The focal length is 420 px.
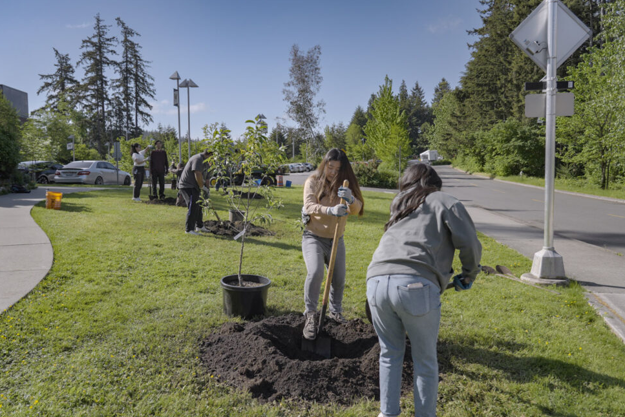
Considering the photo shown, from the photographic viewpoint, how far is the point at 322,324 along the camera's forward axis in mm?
3668

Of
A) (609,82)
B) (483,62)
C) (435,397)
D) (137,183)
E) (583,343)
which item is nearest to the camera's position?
(435,397)

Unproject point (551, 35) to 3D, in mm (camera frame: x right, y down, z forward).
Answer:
(3282, -2376, 5773)

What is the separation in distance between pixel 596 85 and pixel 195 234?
25.7m

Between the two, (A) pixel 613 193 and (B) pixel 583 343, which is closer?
(B) pixel 583 343

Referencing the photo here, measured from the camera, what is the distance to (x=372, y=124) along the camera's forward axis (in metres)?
40.4

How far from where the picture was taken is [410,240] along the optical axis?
2.39 meters

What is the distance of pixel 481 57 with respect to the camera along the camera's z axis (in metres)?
45.5

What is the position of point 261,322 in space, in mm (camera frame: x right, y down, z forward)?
(-489, 1091, 4040)

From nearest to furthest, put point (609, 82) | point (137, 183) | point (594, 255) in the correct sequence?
1. point (594, 255)
2. point (137, 183)
3. point (609, 82)

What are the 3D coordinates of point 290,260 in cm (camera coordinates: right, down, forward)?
(-36, 86, 694)

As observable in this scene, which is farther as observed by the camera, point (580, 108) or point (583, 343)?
point (580, 108)

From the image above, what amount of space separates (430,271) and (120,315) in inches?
136

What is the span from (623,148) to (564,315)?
20480 mm

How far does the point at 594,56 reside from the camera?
24.1m

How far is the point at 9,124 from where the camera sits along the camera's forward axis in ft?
86.1

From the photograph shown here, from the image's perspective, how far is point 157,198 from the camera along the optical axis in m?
13.9

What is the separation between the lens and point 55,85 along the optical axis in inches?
2323

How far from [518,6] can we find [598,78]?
16169 millimetres

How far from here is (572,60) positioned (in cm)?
3439

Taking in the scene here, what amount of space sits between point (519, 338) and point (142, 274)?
15.8ft

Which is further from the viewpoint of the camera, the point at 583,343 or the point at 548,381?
the point at 583,343

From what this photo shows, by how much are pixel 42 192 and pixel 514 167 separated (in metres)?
34.9
